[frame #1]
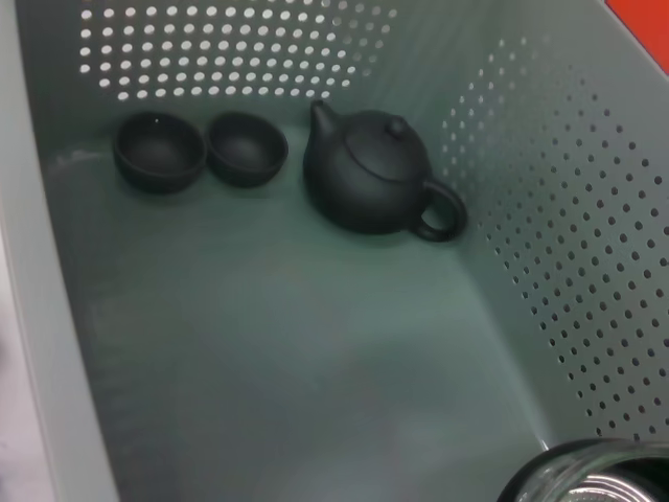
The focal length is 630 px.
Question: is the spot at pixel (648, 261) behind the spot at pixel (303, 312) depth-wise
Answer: no

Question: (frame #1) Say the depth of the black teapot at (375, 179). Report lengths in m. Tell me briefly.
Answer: It's 0.360 m away.

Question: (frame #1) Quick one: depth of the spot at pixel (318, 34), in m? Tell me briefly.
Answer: Roughly 0.357 m from the viewpoint.

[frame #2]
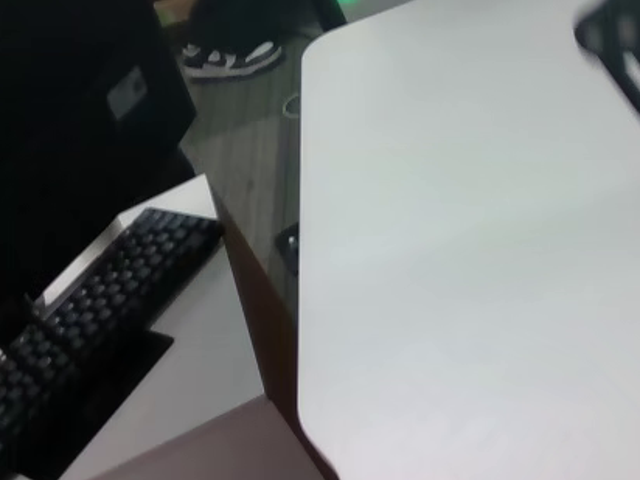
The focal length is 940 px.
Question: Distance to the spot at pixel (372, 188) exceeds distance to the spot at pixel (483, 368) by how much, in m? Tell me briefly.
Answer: It's 0.133 m deeper.

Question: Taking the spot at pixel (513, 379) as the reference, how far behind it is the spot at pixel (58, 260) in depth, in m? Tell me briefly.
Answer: Something like 0.407 m.

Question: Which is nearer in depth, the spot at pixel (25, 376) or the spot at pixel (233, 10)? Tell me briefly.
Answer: Closer: the spot at pixel (25, 376)

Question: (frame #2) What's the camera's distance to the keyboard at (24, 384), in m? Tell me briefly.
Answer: 0.869 m.

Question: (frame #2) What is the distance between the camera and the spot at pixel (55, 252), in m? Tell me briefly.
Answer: Maybe 0.843 m.

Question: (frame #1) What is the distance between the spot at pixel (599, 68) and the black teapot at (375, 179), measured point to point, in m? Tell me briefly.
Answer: Just about 0.126 m.

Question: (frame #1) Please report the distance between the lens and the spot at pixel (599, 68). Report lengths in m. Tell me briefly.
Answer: About 0.300 m from the camera.

